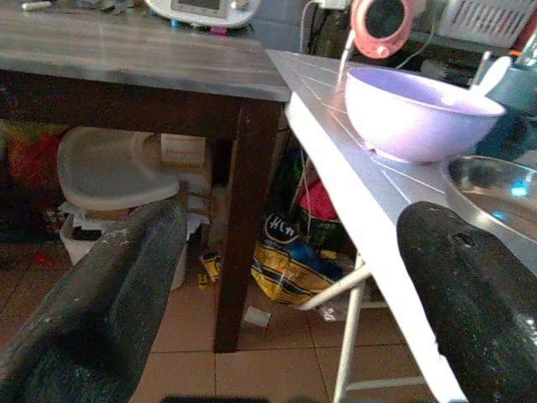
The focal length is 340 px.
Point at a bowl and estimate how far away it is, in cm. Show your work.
Position in the image: (414, 117)
Edge pixels: (345, 99), (480, 139)
Apparent span = sqrt((480 - 345)^2 + (139 - 99)^2) = 141 px
Physical span ≈ 11.5 cm
Distance = focal length * physical span / apparent span = 340 * 11.5 / 141 = 27.7 cm
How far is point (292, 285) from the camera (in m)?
0.88
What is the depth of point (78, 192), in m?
0.82
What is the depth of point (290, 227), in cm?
95.9
